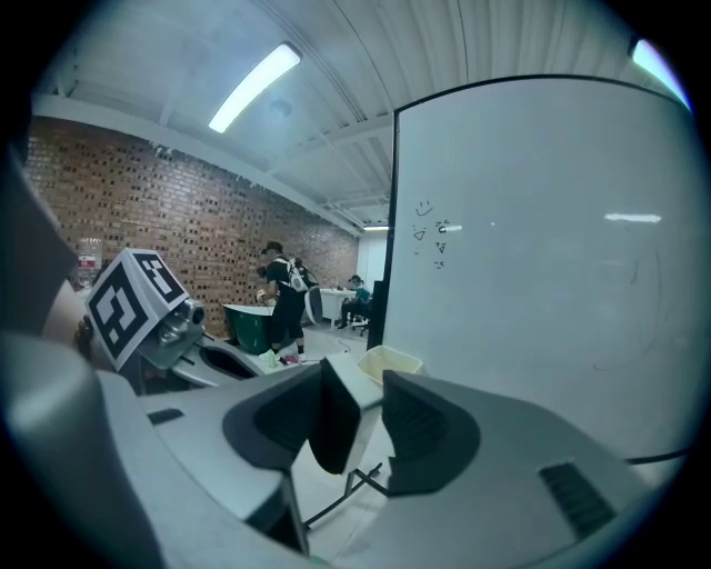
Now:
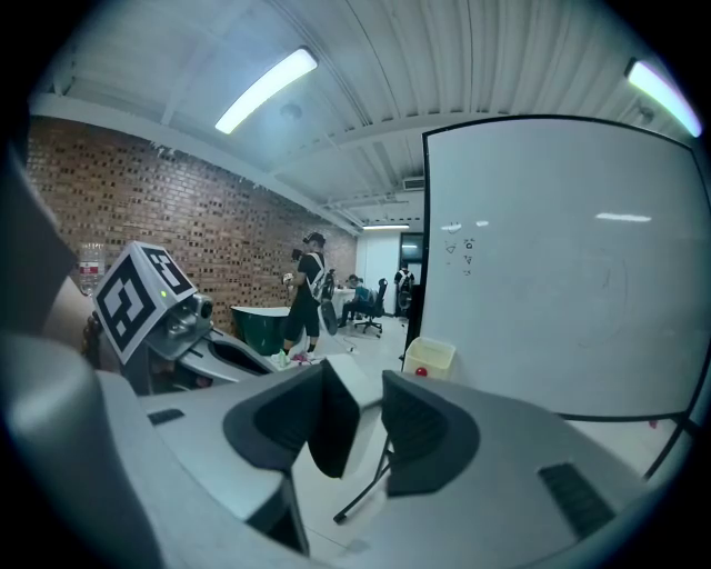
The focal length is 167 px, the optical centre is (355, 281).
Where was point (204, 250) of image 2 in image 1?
[199, 248]
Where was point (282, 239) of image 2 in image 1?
[279, 238]
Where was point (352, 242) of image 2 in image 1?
[354, 243]
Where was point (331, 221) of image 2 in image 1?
[331, 221]
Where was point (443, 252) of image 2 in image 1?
[411, 239]
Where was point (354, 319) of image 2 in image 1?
[354, 321]
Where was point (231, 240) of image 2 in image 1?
[226, 238]
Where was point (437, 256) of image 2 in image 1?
[403, 244]
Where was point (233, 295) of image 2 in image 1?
[227, 293]
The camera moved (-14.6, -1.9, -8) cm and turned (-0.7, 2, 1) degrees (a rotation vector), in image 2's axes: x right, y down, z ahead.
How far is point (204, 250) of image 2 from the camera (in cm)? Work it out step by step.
Match in image 1: (199, 248)
Lens distortion: too large to triangulate
Depth ~ 158.6 cm
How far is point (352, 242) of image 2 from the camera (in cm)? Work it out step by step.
Match in image 1: (354, 243)
Lens distortion: small
With the camera's turn undone = (354, 243) rotated by (0.7, -2, -1) degrees = (347, 241)
Shift in x = 347 - 352 = -5 px, too small to triangulate
Depth ~ 482.1 cm
